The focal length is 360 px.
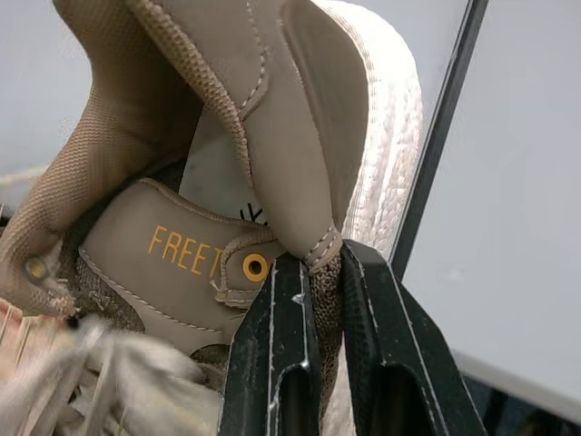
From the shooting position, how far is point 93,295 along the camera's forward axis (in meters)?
0.11

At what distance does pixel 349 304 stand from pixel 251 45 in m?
0.06

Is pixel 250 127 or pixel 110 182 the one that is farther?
pixel 110 182

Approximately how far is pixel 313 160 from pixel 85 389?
8.6 cm

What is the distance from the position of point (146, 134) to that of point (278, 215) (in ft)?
0.20

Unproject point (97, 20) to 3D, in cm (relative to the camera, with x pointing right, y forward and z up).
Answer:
(-4.1, 7.4, 4.3)

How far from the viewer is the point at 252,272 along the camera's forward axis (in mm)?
101

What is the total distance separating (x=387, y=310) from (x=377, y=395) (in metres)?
0.02

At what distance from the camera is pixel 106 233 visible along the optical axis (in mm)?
119

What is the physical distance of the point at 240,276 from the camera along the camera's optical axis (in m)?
0.10

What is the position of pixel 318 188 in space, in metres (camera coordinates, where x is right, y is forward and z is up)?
(0.007, 0.084, 0.008)

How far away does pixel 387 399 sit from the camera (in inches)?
2.46

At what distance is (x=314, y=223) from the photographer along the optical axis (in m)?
0.08

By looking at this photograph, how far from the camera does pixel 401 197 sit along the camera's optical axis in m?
0.13

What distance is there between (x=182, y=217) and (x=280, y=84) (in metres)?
0.06

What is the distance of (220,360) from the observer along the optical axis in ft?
0.35

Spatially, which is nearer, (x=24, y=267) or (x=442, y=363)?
(x=442, y=363)

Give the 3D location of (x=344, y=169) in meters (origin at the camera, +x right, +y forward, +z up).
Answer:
(0.015, 0.098, 0.014)

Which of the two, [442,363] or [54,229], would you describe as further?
[54,229]

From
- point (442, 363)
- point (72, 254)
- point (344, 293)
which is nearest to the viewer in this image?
point (442, 363)

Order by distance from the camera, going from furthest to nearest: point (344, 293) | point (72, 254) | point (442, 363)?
point (72, 254)
point (344, 293)
point (442, 363)

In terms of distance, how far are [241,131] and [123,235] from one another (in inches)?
2.66

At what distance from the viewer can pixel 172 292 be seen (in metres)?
0.11
